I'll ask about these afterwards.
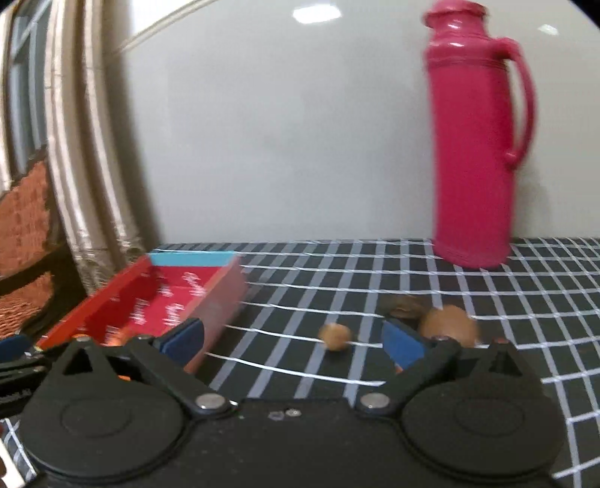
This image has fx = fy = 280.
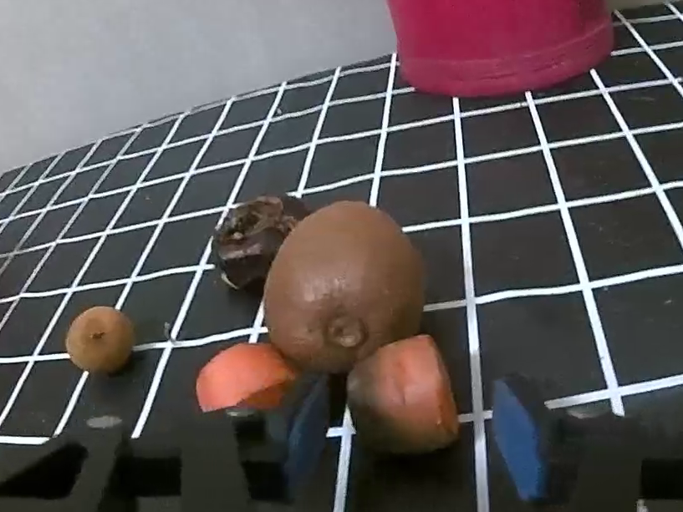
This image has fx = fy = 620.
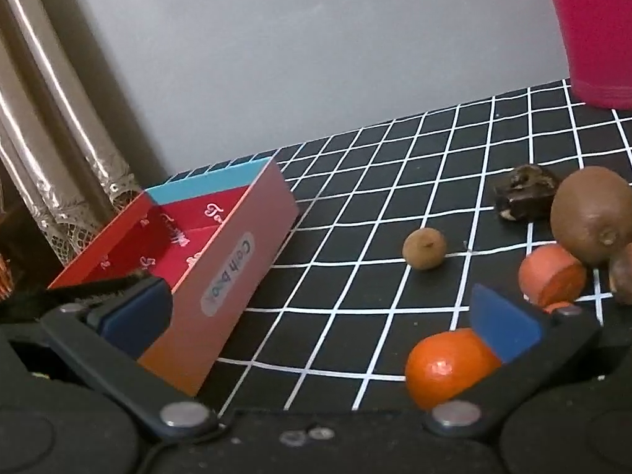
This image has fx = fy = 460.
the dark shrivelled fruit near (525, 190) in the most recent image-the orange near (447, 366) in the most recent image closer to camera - the orange
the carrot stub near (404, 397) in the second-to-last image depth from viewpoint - 149 mm
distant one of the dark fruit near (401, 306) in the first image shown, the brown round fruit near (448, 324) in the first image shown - the dark fruit
